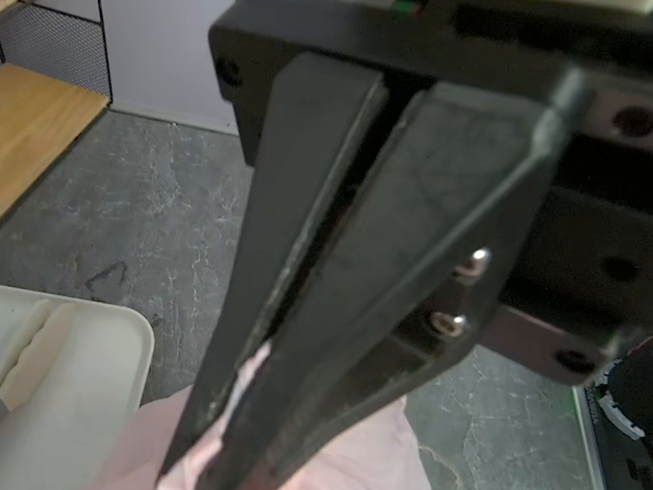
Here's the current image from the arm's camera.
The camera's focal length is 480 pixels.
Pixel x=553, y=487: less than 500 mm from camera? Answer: yes
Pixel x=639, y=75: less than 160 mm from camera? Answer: yes
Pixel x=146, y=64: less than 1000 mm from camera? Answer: yes
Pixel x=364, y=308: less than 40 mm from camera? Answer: no
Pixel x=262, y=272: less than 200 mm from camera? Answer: yes
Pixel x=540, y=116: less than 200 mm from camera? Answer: yes
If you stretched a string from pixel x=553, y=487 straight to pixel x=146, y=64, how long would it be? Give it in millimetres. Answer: about 555 mm
